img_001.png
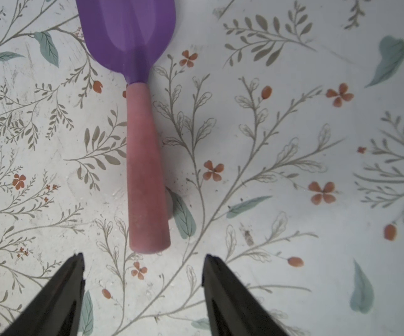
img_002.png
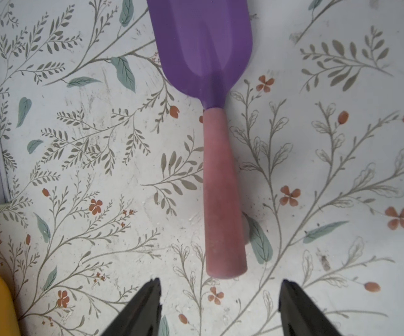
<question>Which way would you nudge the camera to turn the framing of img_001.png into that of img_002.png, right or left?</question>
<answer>left</answer>
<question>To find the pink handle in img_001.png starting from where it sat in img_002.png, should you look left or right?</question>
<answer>left</answer>
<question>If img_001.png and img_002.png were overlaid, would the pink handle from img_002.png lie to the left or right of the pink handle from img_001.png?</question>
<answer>right</answer>
